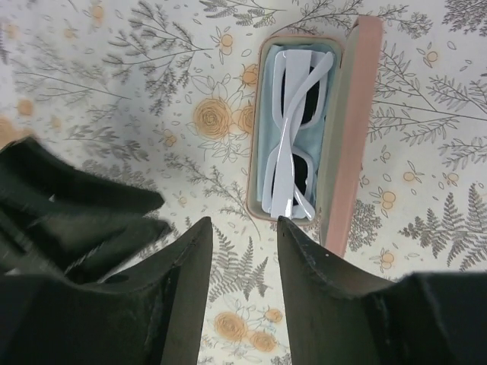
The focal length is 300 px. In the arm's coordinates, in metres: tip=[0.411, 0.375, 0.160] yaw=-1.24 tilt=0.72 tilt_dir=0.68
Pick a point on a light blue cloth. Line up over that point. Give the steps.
Light blue cloth: pixel (308, 141)
Going straight down, the gripper lands at: (282, 182)
Gap right in the image ≈ 0.019 m
Gap up in the image ≈ 0.035 m
Image right, in the arm's axes = (cos(yaw), sin(yaw)) = (cos(-1.24), sin(-1.24)) = (0.325, -0.946)
Image up, in the arm's axes = (-sin(yaw), cos(yaw)) = (0.946, 0.325)
Move = gap right · image right + gap up · image up = 0.019 · (0.325, -0.946) + 0.035 · (0.946, 0.325) = (0.039, -0.007) m
Goal = tip + move = (0.411, 0.375) + (0.039, -0.007) = (0.450, 0.368) m
Length of the move = √(0.039² + (-0.007)²) = 0.040 m
Lined up before the move (within 0.02 m)? 0.040 ≥ 0.02, so no
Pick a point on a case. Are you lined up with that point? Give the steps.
Case: pixel (351, 91)
Going straight down, the gripper lands at: (282, 182)
Gap right in the image ≈ 0.050 m
Gap up in the image ≈ 0.068 m
Image right, in the arm's axes = (cos(yaw), sin(yaw)) = (cos(-1.24), sin(-1.24)) = (0.325, -0.946)
Image up, in the arm's axes = (-sin(yaw), cos(yaw)) = (0.946, 0.325)
Move = gap right · image right + gap up · image up = 0.050 · (0.325, -0.946) + 0.068 · (0.946, 0.325) = (0.081, -0.025) m
Goal = tip + move = (0.411, 0.375) + (0.081, -0.025) = (0.492, 0.350) m
Length of the move = √(0.081² + (-0.025)²) = 0.085 m
Lined up (within 0.02 m)? 0.085 ≥ 0.02, so no
